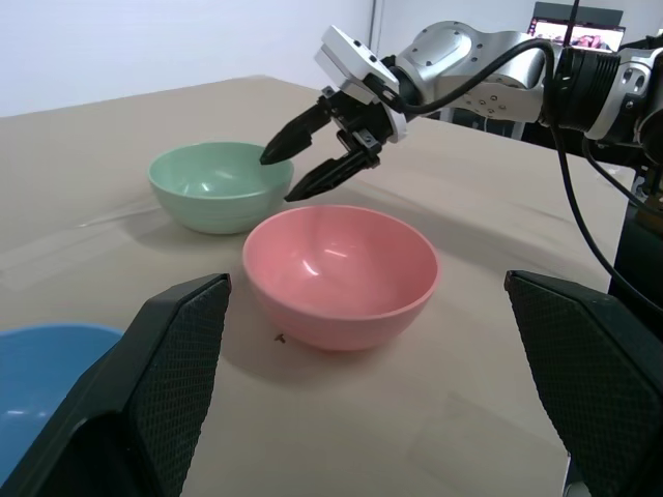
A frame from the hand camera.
Q: I'm wondering how far the point at (27, 316) is from the point at (146, 228). Report lengths in inches. Number only.
A: 5.0
Q: How long would a straight line from the point at (593, 359) to the point at (301, 122) be? Report lengths in inches. Number only.
A: 12.9
Q: Does the point at (37, 311) or the point at (301, 122) sit farther from the camera?
A: point at (301, 122)
Q: checking depth order, the point at (382, 302) or the point at (593, 359) nearer the camera?
A: point at (593, 359)
Q: How far does the camera sit from the point at (71, 313)? Report lengths in inches. Number only.
A: 11.2
Q: How far do you reckon the point at (382, 302) is from the point at (71, 313)? Report lengths in inches. Number only.
A: 8.7
Q: Going by depth from the camera, is the point at (146, 228) the nearer one relative to the point at (27, 316)?
A: no
